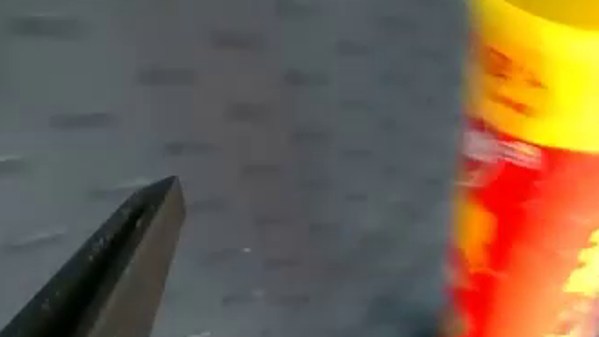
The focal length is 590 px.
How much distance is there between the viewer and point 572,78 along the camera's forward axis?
13.9 centimetres

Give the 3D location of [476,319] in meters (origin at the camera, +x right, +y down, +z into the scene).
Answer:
(0.069, 0.058, 0.218)

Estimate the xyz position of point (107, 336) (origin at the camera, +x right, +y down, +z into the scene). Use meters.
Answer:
(-0.028, 0.025, 0.090)

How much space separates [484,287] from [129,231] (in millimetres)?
138

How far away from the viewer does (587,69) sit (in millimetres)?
136

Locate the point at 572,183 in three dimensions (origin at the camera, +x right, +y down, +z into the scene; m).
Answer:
(0.077, 0.004, 0.159)

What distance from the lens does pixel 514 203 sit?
174mm

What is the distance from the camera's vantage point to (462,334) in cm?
23.2

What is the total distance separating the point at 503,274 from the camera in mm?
193

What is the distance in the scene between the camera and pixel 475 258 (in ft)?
0.662

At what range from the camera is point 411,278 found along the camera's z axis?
1.079 feet

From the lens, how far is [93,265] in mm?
100

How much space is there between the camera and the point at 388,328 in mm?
302
